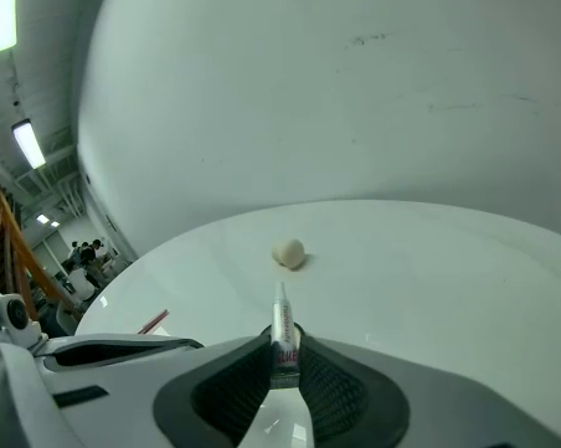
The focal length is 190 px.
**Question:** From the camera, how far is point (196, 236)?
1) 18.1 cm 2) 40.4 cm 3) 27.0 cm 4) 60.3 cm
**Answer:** 4

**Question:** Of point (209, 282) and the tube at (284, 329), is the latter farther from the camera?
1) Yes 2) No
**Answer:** 2

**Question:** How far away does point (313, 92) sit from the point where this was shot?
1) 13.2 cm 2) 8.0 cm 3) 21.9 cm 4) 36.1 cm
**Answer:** 4

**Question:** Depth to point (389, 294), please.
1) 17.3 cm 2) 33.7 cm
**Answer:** 1

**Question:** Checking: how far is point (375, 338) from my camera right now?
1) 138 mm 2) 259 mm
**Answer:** 1

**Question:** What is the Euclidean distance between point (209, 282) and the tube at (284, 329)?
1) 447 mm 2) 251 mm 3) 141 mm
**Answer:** 2

